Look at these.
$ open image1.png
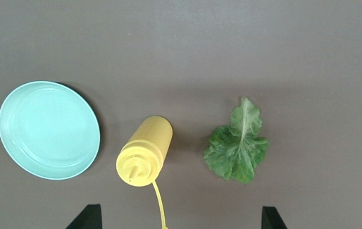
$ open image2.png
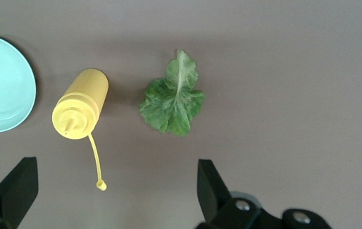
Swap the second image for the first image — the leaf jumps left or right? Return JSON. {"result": "right"}
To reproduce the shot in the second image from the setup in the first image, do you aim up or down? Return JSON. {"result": "down"}
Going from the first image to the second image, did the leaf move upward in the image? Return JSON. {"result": "yes"}
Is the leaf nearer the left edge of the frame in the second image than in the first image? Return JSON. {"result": "yes"}
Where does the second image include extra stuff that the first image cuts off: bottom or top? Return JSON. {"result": "bottom"}
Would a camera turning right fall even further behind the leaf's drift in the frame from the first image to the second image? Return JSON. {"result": "yes"}
